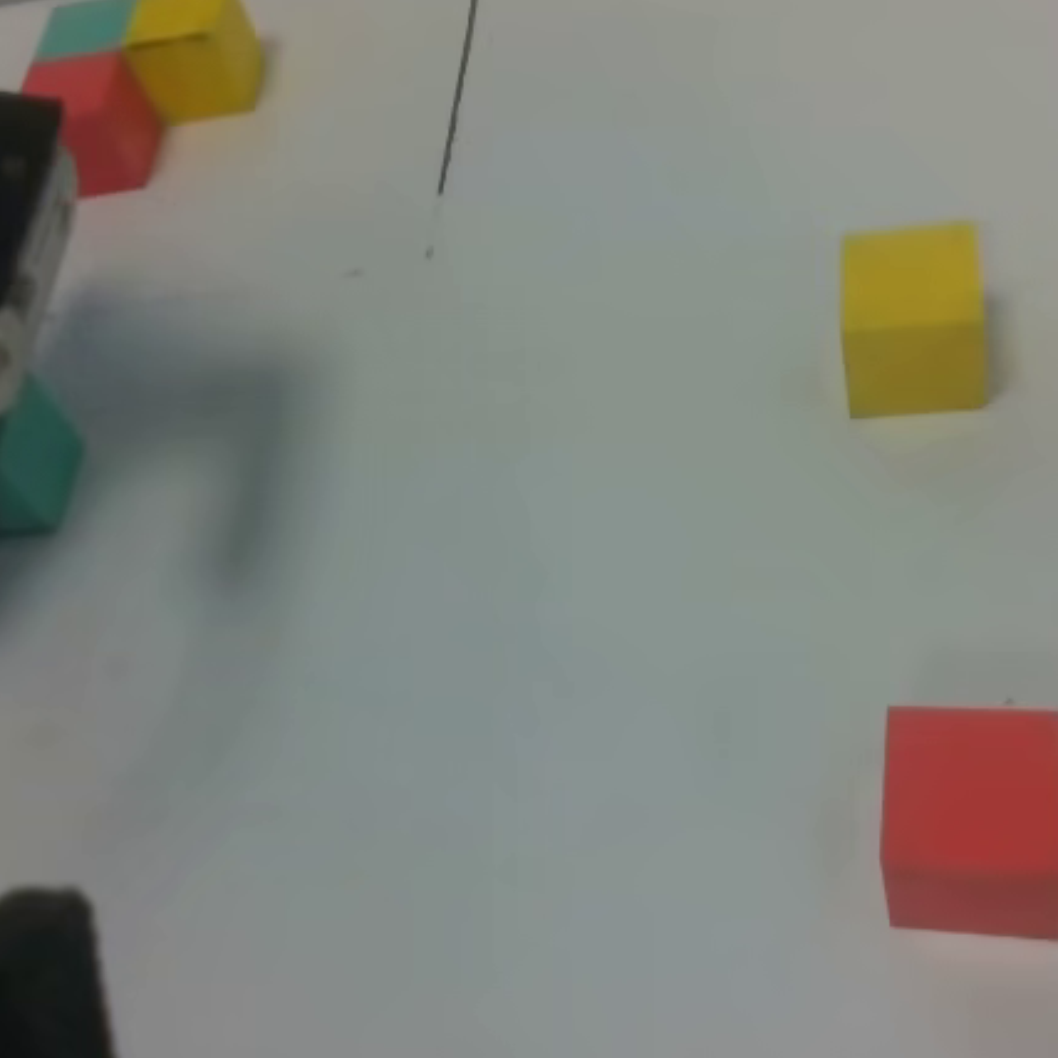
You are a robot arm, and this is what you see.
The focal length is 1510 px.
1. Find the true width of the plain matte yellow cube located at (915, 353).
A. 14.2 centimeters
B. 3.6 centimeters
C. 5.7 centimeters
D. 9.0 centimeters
B.
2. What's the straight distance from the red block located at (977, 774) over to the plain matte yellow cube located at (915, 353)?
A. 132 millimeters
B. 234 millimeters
A.
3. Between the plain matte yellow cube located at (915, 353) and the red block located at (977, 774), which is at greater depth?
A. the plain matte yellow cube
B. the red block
A.
